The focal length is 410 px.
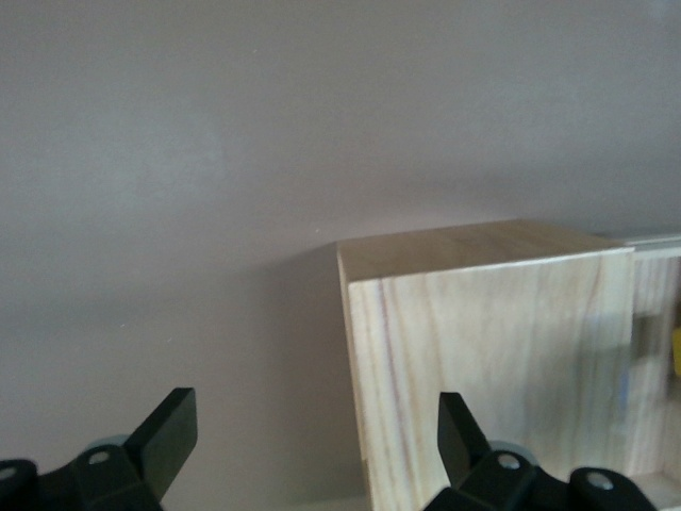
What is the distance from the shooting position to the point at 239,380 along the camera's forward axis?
59.3 centimetres

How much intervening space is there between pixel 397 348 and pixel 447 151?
295 millimetres

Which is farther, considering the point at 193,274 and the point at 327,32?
the point at 193,274

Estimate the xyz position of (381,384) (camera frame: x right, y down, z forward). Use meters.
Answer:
(0.035, 0.114, 0.378)

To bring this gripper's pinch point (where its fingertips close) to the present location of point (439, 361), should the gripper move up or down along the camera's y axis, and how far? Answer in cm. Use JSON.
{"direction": "down", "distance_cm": 3.0}

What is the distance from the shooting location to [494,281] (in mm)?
363

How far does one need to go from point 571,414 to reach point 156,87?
589 millimetres

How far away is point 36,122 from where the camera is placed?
504 mm

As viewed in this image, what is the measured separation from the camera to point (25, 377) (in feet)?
1.877

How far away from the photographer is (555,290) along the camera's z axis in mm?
369

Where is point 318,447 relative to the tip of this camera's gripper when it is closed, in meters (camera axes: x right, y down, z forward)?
(-0.028, 0.223, 0.460)

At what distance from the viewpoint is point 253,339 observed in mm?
581

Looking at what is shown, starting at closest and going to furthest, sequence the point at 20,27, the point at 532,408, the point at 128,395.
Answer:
the point at 532,408 → the point at 20,27 → the point at 128,395

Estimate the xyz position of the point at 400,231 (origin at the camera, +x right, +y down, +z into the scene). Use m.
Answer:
(0.077, -0.039, 0.563)

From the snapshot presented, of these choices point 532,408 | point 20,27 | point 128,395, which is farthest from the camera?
point 128,395

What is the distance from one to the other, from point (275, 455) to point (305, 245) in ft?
1.071

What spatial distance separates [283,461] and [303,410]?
9.2cm

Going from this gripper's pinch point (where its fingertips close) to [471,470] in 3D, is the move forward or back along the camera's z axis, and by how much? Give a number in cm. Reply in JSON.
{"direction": "back", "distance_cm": 5.1}

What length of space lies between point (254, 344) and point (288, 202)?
0.206 meters

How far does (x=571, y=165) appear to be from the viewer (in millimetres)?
559

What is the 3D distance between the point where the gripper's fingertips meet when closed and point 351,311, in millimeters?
198

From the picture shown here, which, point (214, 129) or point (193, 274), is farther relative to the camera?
point (193, 274)

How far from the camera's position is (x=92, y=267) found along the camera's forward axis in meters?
0.546

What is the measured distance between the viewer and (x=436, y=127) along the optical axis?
1.759 ft

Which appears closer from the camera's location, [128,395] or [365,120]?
[365,120]

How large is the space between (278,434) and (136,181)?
1.342ft

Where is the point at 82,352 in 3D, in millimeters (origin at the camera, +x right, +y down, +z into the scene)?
(-364, 129, 570)
